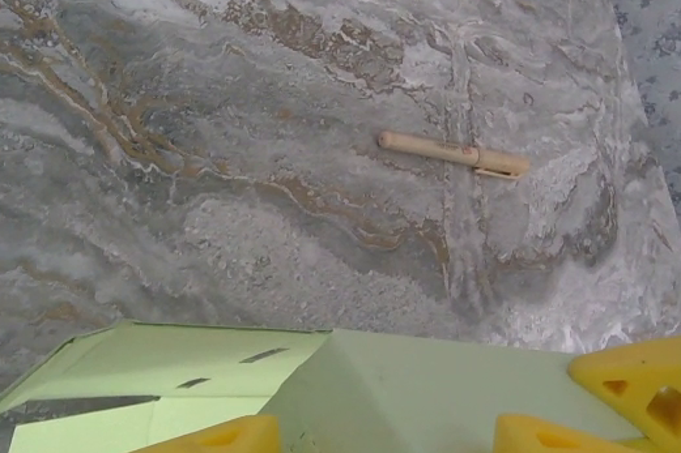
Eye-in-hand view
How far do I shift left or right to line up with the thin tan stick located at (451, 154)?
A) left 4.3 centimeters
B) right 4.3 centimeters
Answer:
B)
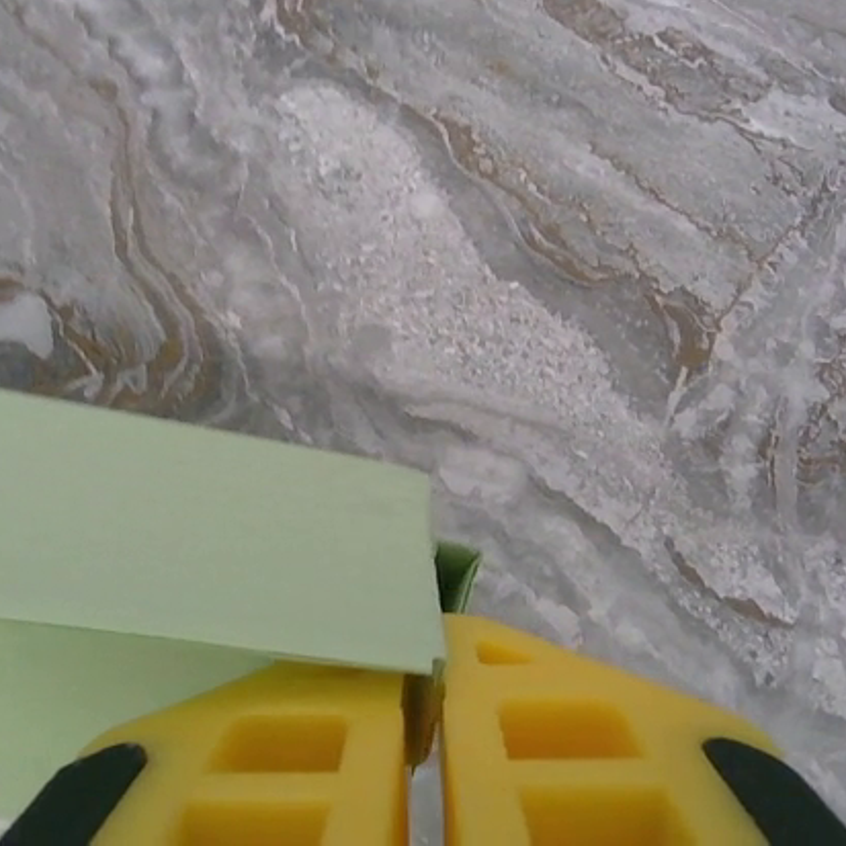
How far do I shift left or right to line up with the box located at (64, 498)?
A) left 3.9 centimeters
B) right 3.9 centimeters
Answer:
A)
